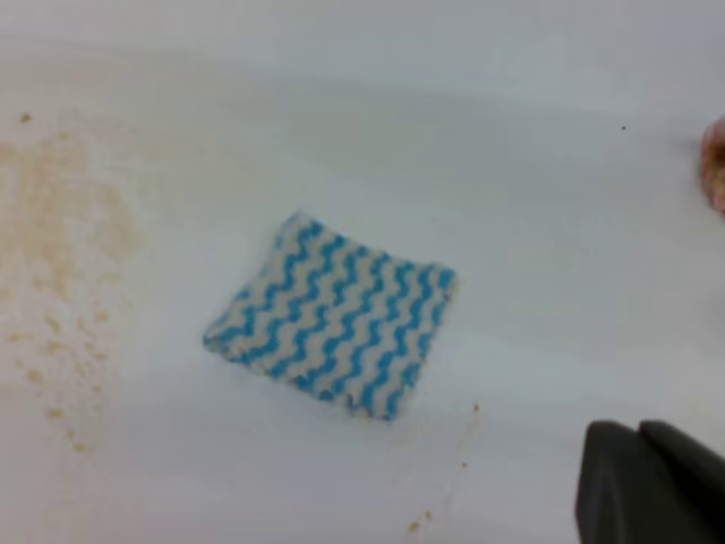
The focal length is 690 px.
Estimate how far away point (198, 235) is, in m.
0.381
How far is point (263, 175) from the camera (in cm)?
43.5
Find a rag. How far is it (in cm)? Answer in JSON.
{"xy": [334, 328], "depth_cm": 33.5}
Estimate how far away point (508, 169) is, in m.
0.465
